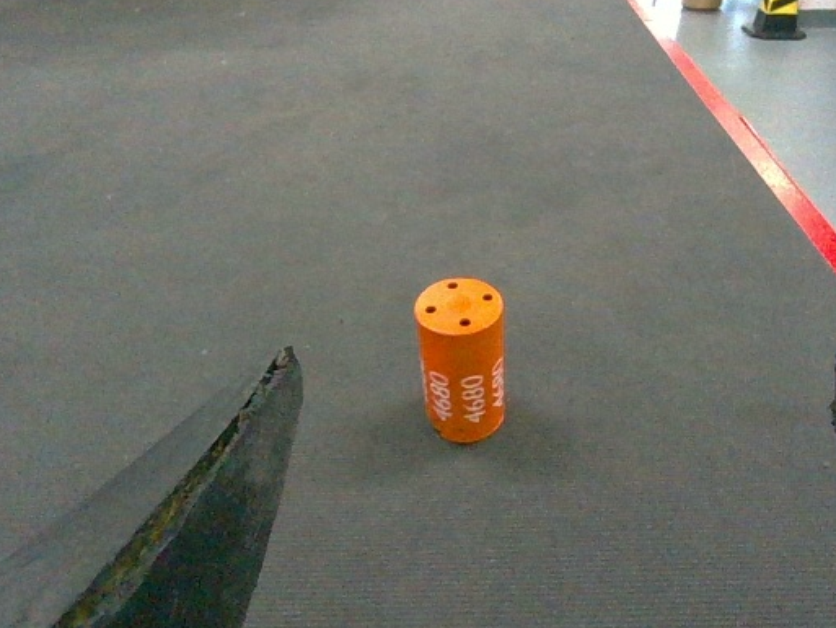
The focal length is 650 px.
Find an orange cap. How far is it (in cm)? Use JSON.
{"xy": [458, 359], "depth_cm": 31.3}
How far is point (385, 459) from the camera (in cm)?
34.0
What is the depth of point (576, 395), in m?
0.377
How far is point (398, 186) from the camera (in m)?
0.606
